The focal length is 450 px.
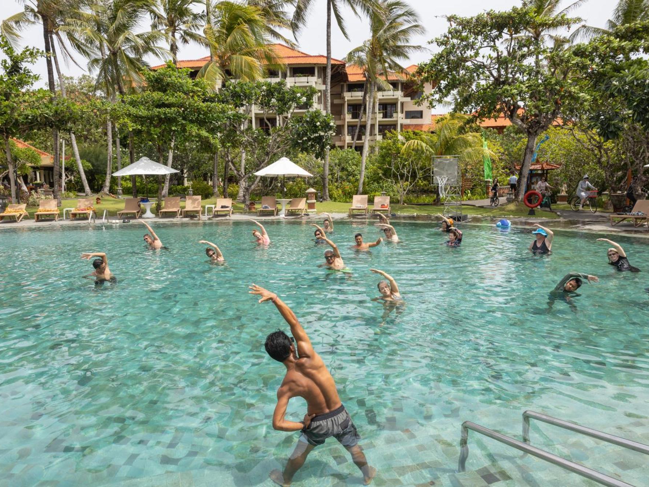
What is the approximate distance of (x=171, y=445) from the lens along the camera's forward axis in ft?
14.8

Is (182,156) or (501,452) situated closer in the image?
(501,452)

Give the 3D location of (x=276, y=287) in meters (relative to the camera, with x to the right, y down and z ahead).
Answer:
(-1.10, 1.01, 10.25)

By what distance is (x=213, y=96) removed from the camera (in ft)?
81.1

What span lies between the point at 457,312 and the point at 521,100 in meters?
16.8

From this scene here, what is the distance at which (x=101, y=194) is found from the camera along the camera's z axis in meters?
35.0

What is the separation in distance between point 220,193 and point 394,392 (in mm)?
31044

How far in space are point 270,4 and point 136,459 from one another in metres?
31.5

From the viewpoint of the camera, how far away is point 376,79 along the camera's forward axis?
2914 cm

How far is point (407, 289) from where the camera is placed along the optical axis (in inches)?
390

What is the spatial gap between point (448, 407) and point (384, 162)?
26.0 metres

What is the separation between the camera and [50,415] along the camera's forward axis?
5.03 meters

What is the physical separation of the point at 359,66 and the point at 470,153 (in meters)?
9.36

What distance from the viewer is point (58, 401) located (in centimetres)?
532

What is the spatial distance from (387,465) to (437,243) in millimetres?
12172

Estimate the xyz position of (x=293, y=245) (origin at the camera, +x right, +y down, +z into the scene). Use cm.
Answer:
(-108, 6, 1557)

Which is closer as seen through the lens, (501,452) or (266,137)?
(501,452)

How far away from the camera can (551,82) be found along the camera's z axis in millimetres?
20480

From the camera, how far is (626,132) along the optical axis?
21.2 meters

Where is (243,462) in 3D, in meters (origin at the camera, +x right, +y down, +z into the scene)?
(-0.78, 2.08, 4.28)

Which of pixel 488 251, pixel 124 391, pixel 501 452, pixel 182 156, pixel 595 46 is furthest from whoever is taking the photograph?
pixel 182 156

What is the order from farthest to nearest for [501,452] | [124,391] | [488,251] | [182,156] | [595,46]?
[182,156] > [595,46] > [488,251] > [124,391] > [501,452]

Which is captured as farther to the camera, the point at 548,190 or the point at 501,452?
the point at 548,190
